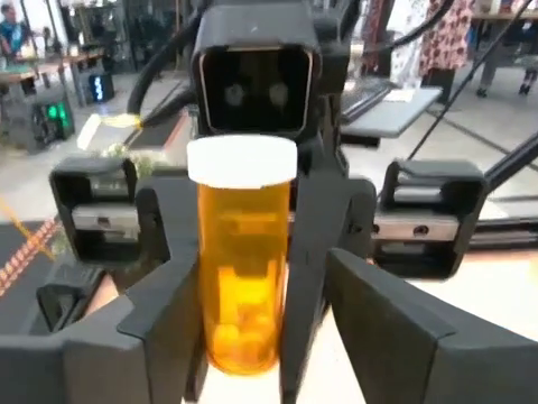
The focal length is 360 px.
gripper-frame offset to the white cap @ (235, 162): 0.8 cm to the left / 3.7 cm up / 1.9 cm back
